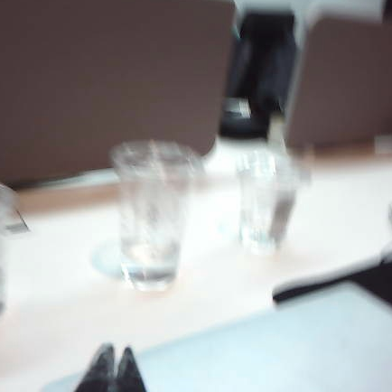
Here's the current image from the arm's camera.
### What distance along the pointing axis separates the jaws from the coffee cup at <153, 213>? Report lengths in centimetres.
around 30.2 centimeters

